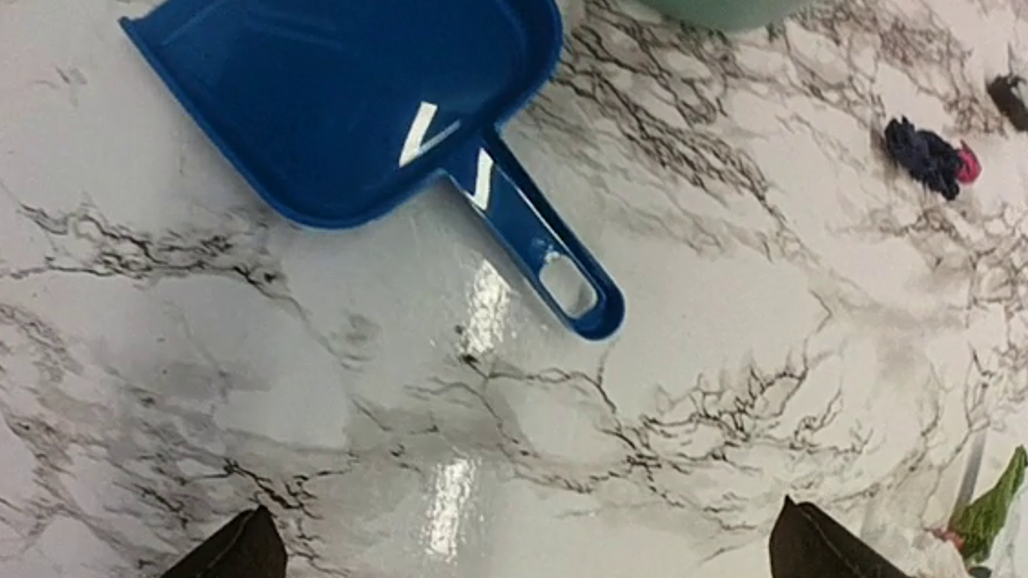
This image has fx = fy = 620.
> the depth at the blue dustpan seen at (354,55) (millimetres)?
Estimated at 199 millimetres.
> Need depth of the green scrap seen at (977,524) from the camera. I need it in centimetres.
Depth: 24.4 centimetres.
